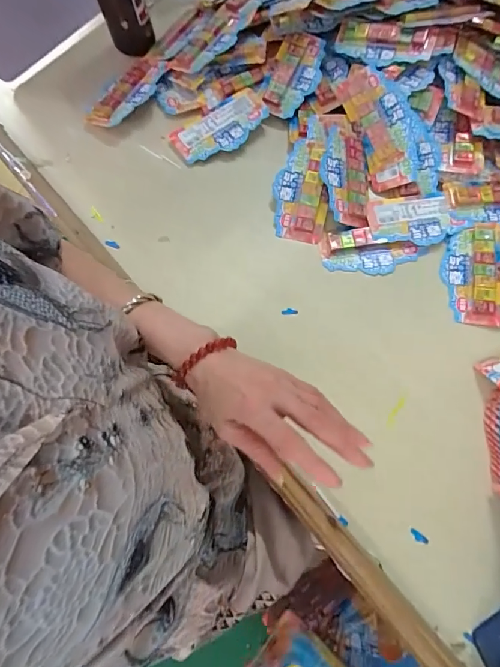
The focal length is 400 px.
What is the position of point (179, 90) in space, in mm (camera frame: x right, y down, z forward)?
(-103, -384, 630)

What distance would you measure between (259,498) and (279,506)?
0.085ft

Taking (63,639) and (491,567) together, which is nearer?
(63,639)

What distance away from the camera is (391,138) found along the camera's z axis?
1.731 ft

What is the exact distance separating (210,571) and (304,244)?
0.389 m

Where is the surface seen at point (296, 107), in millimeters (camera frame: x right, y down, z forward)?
(77, -348, 591)

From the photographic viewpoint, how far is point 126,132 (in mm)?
629

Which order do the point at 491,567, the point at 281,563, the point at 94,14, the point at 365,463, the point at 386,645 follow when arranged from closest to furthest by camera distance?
the point at 365,463 < the point at 491,567 < the point at 281,563 < the point at 386,645 < the point at 94,14

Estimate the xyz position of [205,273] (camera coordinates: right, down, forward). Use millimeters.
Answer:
(-51, -83, 544)

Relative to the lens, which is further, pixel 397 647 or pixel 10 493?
pixel 397 647

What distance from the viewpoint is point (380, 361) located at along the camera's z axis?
0.478m

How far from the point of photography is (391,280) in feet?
1.670

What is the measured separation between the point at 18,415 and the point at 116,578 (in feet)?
0.324

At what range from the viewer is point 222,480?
425 millimetres

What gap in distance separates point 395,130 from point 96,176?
435 millimetres

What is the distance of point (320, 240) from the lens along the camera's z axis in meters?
0.533

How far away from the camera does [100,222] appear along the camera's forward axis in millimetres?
572

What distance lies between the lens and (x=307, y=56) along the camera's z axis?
59.8 cm

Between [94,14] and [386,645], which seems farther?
[94,14]

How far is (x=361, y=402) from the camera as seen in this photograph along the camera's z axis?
0.467 meters

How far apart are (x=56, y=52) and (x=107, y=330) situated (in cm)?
65.2

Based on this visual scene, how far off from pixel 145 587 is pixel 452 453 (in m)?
0.327

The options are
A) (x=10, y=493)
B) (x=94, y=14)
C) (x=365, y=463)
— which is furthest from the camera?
(x=94, y=14)
